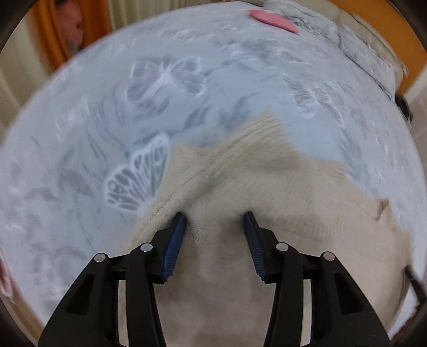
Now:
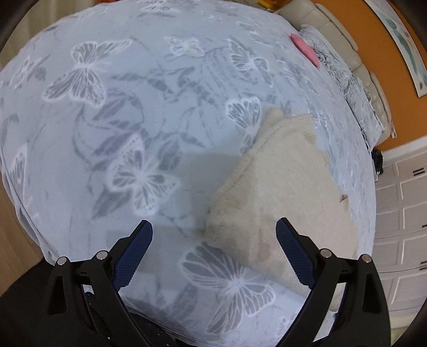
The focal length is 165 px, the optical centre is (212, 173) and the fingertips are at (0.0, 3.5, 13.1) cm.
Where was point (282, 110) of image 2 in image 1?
[223, 126]
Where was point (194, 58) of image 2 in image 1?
[76, 130]
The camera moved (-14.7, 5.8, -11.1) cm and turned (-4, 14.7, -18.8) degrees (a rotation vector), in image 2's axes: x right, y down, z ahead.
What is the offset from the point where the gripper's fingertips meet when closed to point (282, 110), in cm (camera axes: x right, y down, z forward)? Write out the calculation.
In image 1: (223, 126)
Lens distortion: too large to triangulate
Estimated depth ≈ 28.4 cm
Right of the camera ≈ 13.6 cm
Down from the camera ≈ -12.2 cm
Offset = (right, down, depth) - fingertips = (13.6, -12.2, 28.4) - (0.0, 3.5, 13.1) = (13.6, -15.7, 15.3) cm
Between the fingers? no
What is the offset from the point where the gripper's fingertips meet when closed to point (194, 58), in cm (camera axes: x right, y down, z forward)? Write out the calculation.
In image 1: (76, 130)
Lens distortion: too large to triangulate
Estimated depth ≈ 20.8 cm
Right of the camera ≈ -2.9 cm
Down from the camera ≈ -17.8 cm
Offset = (right, down, depth) - fingertips = (-2.9, -17.8, 20.8) - (0.0, 3.5, 13.1) = (-2.9, -21.3, 7.7) cm
Between the fingers? no
